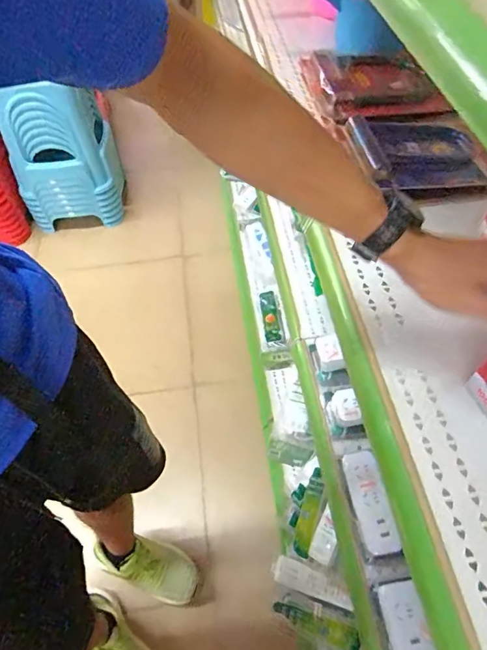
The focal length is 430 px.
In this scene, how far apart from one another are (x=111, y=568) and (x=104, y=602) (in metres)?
0.074

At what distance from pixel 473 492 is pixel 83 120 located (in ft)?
5.660

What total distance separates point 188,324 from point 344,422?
1.048m

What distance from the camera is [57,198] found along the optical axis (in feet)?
5.617

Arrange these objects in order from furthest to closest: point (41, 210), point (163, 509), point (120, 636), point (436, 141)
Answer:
point (41, 210) → point (163, 509) → point (120, 636) → point (436, 141)

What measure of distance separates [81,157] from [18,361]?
143.4 cm

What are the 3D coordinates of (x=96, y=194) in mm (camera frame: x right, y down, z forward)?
(-584, -519, 1728)

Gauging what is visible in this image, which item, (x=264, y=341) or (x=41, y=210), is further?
(x=41, y=210)

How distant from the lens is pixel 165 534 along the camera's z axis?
1.198 metres

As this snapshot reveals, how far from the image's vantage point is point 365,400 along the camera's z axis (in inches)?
19.23

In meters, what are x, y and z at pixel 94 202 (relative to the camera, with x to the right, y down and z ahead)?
(-0.605, -0.497, 1.761)

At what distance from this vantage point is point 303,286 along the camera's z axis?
0.951 metres

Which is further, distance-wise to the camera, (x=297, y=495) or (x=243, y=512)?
(x=243, y=512)

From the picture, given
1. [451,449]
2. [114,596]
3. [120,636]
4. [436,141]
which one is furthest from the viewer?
[114,596]

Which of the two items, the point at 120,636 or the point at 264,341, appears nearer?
the point at 120,636

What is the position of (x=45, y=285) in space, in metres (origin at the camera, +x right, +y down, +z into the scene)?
(-0.207, -0.041, 0.455)

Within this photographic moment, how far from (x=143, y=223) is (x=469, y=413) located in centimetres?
194.6

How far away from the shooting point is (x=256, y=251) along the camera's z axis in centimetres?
145.3

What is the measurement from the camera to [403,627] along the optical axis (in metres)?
0.570

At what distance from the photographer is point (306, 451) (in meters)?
1.120

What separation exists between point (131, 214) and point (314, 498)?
169.8 cm

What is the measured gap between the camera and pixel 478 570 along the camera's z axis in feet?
1.191

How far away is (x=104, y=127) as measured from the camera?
1719 mm
